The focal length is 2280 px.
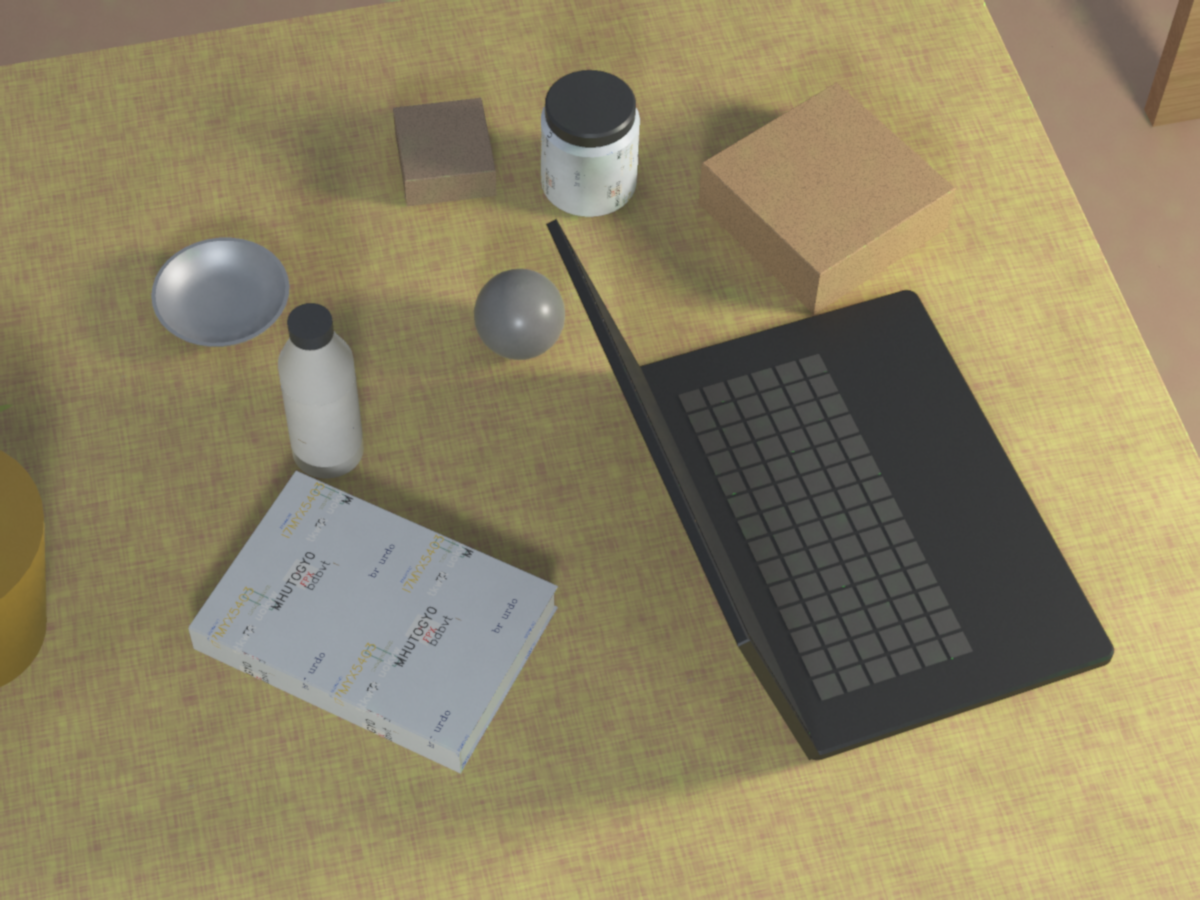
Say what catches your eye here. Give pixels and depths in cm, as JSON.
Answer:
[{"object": "jar", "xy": [589, 143], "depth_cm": 168.7}, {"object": "bowl", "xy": [220, 292], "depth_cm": 170.7}]

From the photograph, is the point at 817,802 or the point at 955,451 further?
the point at 955,451

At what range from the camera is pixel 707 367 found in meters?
1.668

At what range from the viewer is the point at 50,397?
65.20 inches

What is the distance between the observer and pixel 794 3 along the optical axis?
6.203ft

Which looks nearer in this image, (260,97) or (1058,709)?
(1058,709)

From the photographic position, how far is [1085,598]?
5.135ft

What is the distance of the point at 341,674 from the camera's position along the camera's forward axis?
1.502 meters

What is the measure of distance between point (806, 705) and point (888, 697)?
5.5 cm

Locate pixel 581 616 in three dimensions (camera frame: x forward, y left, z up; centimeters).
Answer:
(156.3, 1.3, -11.4)

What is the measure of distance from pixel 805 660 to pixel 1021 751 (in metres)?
0.154

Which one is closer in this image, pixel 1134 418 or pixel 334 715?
pixel 334 715

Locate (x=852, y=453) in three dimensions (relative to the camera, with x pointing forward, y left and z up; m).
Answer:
(1.627, -0.180, -0.002)

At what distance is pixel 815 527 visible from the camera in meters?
1.592

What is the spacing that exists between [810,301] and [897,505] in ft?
0.616

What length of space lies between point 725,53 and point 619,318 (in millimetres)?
285

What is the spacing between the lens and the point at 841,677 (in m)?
1.526

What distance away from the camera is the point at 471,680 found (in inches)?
59.12
